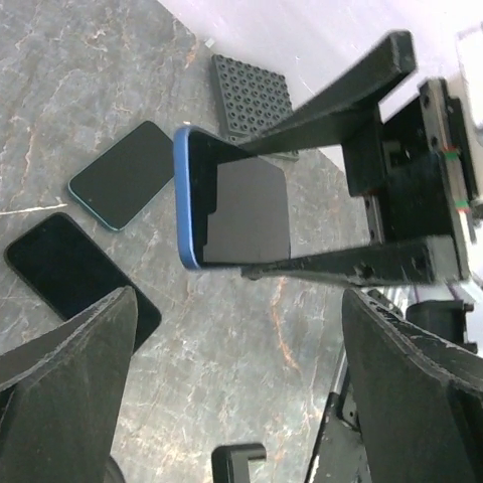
The Euclidean distance from the gripper fingertips to the held phone seen at 229,211 is 93 mm.
